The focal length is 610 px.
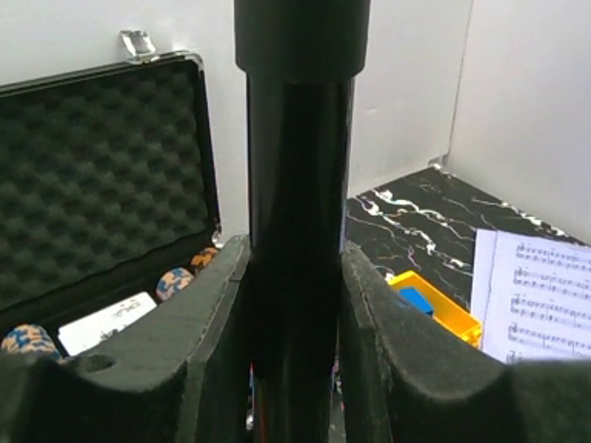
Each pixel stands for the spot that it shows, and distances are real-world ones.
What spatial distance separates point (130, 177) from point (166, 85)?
96 millimetres

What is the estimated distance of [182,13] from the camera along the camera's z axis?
560 mm

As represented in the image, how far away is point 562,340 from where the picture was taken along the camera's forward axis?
0.591m

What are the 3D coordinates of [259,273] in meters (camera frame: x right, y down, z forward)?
(-0.007, 0.010, 0.120)

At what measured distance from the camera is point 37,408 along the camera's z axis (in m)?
0.036

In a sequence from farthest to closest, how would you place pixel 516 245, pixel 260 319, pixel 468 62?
1. pixel 468 62
2. pixel 516 245
3. pixel 260 319

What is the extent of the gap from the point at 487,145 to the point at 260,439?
2.563ft

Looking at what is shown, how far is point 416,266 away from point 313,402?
1.884 ft

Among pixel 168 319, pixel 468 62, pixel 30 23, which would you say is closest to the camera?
pixel 168 319

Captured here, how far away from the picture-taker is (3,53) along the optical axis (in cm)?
48.3

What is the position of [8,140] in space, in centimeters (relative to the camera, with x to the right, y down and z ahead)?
(-23.9, -6.7, 49.8)

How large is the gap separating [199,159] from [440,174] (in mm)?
402

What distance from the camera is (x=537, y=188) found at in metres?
0.803

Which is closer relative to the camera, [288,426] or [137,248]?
[288,426]

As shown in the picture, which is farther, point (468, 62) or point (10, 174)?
point (468, 62)

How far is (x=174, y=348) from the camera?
0.269 ft

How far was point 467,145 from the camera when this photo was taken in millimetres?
886

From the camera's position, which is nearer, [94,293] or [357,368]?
[357,368]

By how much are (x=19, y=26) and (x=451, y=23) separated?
1.793 feet

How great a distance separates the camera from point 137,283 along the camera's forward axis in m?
0.607

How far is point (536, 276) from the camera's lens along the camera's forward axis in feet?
2.195

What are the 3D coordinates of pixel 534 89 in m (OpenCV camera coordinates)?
(0.308, -0.169, 0.760)
